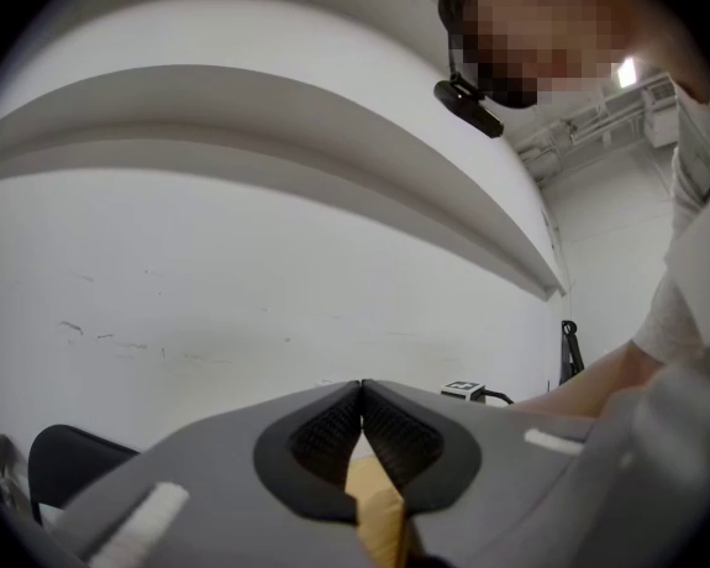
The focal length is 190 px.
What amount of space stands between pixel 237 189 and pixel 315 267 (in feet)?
0.767

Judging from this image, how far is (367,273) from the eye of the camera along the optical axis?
428 millimetres

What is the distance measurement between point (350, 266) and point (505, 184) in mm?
886

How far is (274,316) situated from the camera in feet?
1.032

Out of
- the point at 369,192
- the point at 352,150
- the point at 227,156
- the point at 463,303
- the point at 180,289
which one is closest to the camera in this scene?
the point at 180,289

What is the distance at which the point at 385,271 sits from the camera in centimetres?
45.5

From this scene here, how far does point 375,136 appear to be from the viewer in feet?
1.216

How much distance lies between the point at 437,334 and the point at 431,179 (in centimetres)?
45.2

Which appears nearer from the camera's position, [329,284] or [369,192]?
[329,284]

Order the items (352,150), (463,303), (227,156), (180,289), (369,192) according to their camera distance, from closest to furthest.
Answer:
(180,289)
(227,156)
(352,150)
(369,192)
(463,303)

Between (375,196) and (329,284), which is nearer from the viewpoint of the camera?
(329,284)

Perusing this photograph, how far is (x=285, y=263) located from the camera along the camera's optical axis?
0.345 m

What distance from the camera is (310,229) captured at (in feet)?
1.259

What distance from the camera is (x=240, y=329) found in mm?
282

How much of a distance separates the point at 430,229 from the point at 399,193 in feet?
0.506

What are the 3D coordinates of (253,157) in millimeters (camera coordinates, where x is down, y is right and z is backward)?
(-293, -230, -351)

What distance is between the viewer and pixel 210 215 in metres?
0.292

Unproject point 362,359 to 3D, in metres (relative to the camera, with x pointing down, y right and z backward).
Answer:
(0.161, 0.016, -0.374)

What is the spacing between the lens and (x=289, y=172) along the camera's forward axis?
38.6 cm

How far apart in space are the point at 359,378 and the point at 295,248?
11.72 inches

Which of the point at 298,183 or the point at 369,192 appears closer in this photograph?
the point at 298,183

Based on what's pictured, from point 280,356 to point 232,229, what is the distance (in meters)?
0.254

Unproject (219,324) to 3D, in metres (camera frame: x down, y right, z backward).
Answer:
(0.066, -0.229, -0.268)
